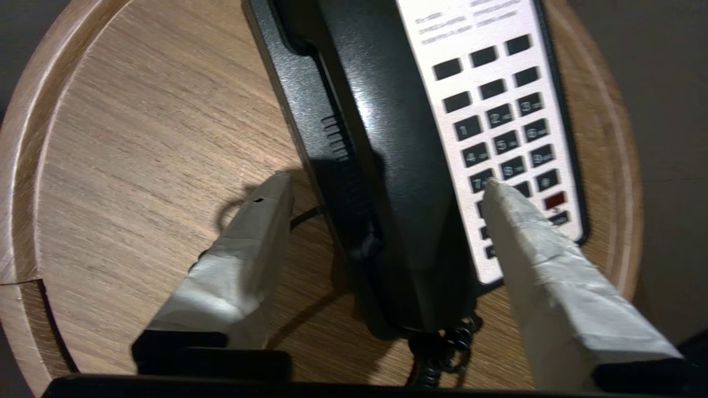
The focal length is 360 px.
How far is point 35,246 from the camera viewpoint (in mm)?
203

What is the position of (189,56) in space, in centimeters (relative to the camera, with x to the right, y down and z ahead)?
(-10.3, -9.1, 22.0)

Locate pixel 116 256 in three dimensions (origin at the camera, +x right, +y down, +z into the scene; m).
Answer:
(-0.143, 0.030, 0.213)

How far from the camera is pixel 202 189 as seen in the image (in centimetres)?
22.4

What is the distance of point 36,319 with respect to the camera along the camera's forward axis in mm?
201

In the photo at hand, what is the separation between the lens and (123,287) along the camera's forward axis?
8.40 inches

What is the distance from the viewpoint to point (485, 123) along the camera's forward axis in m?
0.177

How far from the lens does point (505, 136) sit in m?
0.181

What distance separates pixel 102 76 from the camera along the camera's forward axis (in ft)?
0.684

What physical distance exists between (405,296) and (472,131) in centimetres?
8.8

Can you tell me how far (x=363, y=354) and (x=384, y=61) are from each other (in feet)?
0.596

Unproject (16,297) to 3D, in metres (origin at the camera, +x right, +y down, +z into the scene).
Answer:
(-0.187, 0.050, 0.197)

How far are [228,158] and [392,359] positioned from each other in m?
0.170

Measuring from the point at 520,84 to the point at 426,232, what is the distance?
0.284 ft

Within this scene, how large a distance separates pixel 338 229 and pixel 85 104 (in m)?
0.164

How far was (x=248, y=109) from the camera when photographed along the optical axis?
228mm

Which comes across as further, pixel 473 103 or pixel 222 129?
pixel 222 129

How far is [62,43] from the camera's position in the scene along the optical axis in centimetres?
20.0

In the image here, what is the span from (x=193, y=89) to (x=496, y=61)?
0.174 metres
